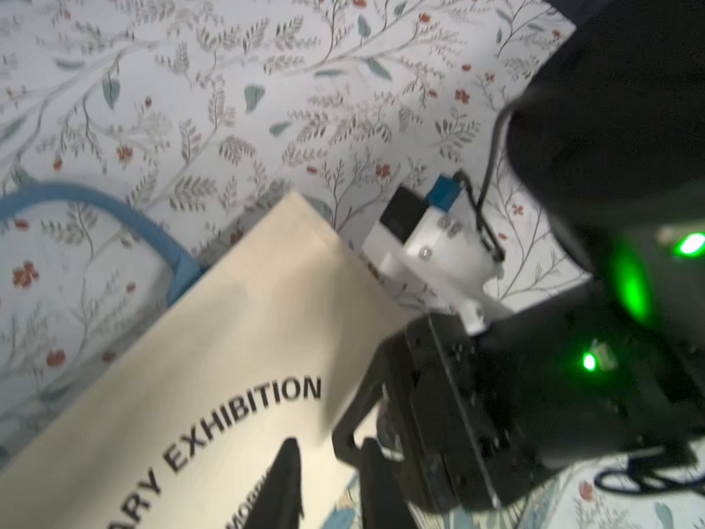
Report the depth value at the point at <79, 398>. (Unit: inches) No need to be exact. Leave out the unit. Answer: 8
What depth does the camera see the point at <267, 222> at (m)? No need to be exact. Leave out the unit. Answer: 0.25
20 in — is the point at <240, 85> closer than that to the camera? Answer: Yes
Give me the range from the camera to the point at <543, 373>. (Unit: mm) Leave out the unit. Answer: 134
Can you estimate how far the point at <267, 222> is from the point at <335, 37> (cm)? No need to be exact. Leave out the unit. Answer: 22
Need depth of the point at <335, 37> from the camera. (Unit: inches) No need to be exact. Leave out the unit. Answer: 14
